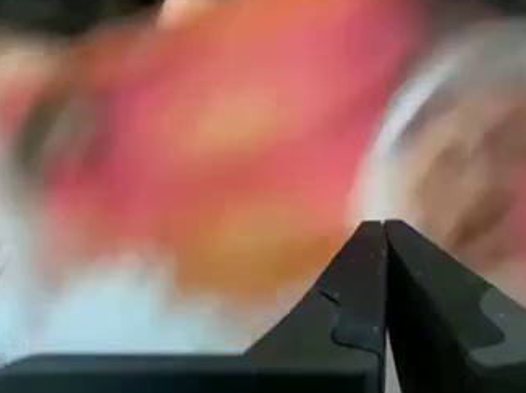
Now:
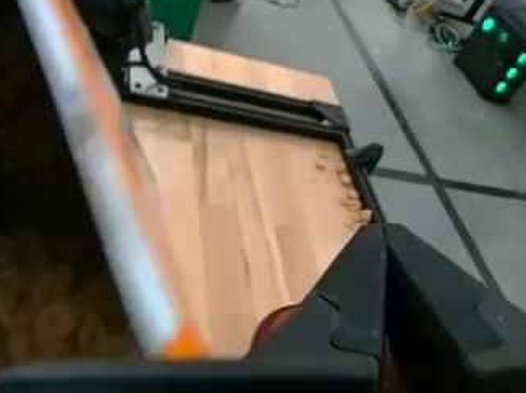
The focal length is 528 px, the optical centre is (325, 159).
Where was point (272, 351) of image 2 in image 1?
on the gripper
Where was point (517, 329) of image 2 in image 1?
on the gripper
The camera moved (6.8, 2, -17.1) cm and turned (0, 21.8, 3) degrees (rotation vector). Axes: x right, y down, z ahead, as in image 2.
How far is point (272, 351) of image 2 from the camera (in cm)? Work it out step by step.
Match in image 1: it moves with the camera, so can't triangulate
Depth by eye ≈ 6.0 cm
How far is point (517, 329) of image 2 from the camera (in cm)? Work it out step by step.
Match in image 1: it moves with the camera, so can't triangulate
Depth by eye ≈ 6.3 cm
